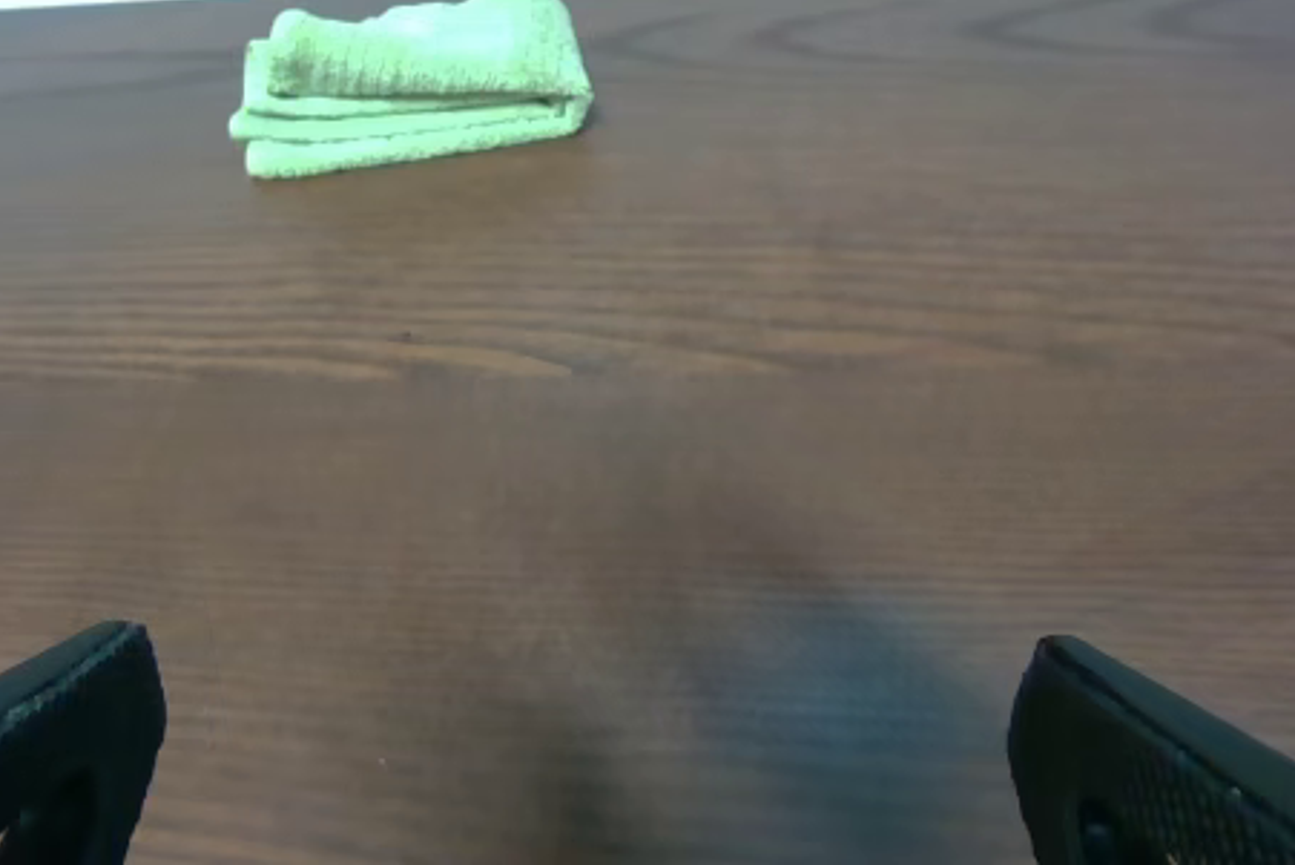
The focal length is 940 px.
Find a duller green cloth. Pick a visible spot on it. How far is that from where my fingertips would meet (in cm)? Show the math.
Where the fingertips would meet: pixel (568, 679), depth ≈ 9.5 cm
Duller green cloth: pixel (435, 79), depth ≈ 43.0 cm
Ahead = object depth - fingertip depth = 43.0 - 9.5 = 33.5 cm
Right of the fingertips ≈ -6.5 cm
Down from the fingertips ≈ -15.8 cm
Total distance = √(ahead² + right² + down²) = √(33.5² + (-6.5)² + (-15.8)²) = 37.6 cm
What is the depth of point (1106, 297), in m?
0.334
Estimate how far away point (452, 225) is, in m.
0.400
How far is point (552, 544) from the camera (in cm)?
27.8
